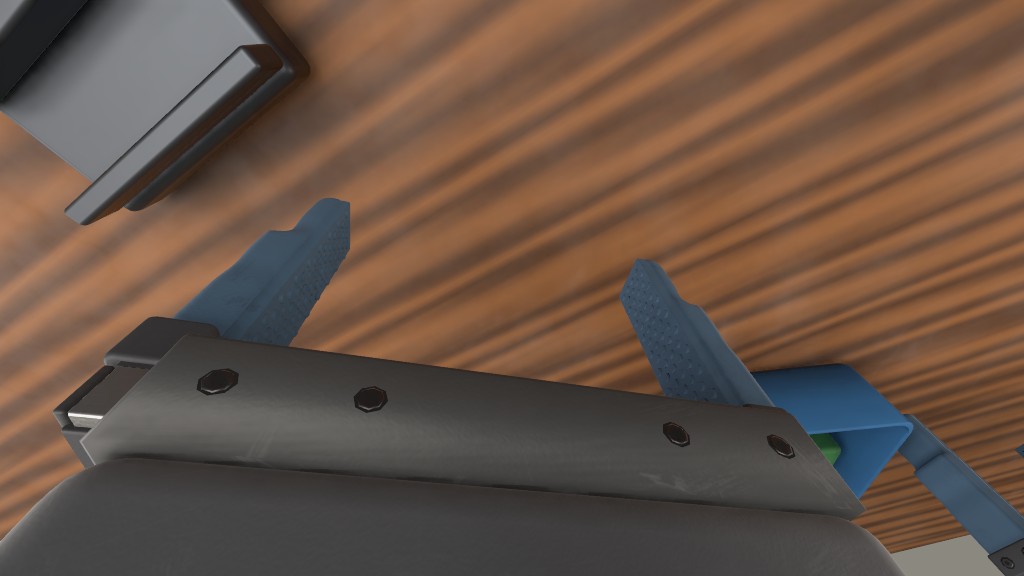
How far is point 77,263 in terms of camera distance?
0.196m

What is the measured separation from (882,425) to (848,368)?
4.4 cm

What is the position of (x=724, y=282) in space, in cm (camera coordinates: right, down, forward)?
(12.1, -0.3, 21.9)

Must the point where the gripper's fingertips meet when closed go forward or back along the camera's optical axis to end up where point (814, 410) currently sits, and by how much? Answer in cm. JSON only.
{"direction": "forward", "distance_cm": 7.7}

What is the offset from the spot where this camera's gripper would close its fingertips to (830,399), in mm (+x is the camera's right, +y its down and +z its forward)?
(200, 82, 82)

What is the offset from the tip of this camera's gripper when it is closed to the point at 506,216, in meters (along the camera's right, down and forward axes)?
(0.003, -0.022, 0.039)

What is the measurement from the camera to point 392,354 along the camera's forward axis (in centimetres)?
23.9

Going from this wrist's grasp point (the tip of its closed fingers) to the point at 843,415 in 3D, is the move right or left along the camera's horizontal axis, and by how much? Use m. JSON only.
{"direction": "right", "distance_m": 0.199}

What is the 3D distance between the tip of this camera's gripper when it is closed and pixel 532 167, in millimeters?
52

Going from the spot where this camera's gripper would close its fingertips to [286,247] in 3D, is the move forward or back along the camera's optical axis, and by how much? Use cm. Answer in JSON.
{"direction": "back", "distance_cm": 4.8}

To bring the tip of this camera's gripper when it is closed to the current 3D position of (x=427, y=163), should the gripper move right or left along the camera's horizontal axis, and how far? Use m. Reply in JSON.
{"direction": "left", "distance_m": 0.033}

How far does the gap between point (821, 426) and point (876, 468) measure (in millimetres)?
71

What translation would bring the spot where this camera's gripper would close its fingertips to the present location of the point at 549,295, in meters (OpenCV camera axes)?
(0.027, 0.018, 0.067)

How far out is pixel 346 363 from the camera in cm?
6.2

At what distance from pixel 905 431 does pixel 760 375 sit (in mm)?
76

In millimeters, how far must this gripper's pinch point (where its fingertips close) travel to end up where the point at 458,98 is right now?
68

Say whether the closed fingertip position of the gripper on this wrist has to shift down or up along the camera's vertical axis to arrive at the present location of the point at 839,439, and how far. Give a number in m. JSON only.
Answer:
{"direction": "down", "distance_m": 0.121}

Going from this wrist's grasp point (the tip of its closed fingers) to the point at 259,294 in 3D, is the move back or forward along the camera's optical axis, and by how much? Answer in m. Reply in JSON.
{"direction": "back", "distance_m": 0.063}

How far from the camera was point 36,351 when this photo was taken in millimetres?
226

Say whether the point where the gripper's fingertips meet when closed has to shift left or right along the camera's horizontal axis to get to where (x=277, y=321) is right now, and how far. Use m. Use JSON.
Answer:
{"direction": "left", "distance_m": 0.051}
